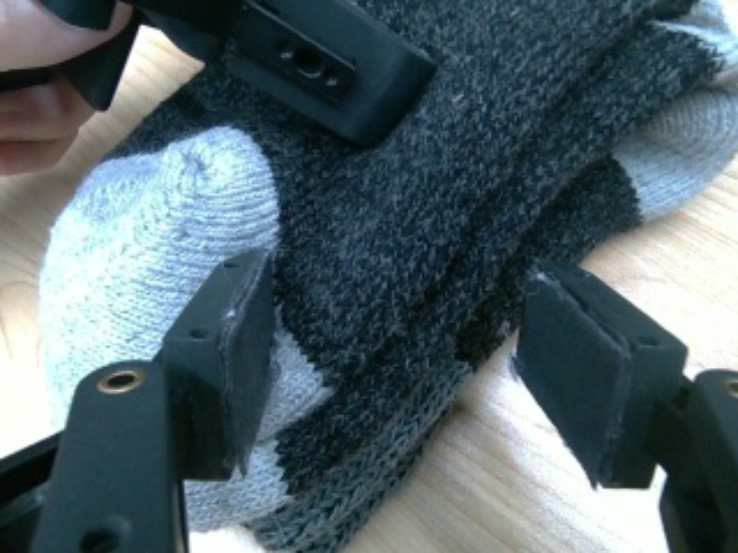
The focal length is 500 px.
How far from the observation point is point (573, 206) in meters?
0.121

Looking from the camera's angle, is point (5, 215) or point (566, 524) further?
point (5, 215)

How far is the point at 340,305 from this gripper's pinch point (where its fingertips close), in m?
0.013

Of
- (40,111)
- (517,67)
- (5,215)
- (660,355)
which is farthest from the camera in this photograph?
(5,215)

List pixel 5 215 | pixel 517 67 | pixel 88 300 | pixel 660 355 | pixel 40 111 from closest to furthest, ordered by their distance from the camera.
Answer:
pixel 660 355
pixel 88 300
pixel 517 67
pixel 40 111
pixel 5 215

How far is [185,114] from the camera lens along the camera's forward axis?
0.128 meters

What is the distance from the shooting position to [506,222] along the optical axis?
11.4cm

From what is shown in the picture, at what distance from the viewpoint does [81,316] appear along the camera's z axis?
9.7cm

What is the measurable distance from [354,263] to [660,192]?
0.267 ft

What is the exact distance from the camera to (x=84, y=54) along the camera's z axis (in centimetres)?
13.7

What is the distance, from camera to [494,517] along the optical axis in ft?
0.381

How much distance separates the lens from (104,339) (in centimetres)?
9.6

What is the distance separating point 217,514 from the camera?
0.091 meters

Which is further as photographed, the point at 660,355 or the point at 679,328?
the point at 679,328

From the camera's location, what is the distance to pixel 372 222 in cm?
11.8

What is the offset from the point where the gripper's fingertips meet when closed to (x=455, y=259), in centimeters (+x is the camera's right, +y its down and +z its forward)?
(1.3, -1.0, 0.2)

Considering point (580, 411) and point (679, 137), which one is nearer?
point (580, 411)

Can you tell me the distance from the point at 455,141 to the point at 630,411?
7.1 cm

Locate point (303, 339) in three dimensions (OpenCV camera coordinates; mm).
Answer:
(-14, 13, 105)

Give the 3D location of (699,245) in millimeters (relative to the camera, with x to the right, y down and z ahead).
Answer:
(95, -9, 145)

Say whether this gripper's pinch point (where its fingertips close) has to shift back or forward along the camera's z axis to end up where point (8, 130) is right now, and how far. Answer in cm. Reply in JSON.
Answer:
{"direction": "forward", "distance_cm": 3.8}

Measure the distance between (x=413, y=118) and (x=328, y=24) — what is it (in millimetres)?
30

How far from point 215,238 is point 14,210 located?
13.1 centimetres

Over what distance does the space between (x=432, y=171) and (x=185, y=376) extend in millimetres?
74

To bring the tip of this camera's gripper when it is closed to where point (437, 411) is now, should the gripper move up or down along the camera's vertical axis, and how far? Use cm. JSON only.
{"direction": "down", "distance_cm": 2.6}

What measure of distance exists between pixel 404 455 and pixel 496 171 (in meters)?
0.070

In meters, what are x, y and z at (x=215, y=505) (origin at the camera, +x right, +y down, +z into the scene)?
(-0.028, 0.042, 0.090)
